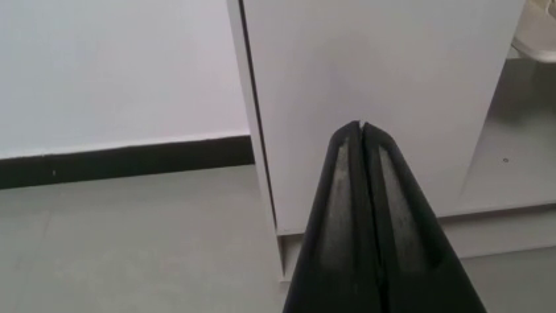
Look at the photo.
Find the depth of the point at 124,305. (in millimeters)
536 millimeters.
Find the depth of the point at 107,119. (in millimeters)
587 millimeters.
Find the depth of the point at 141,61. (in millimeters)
532 millimeters.
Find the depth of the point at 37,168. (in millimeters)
625 millimeters.
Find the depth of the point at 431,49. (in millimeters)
299 millimeters.
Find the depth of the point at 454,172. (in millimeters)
400 millimeters.
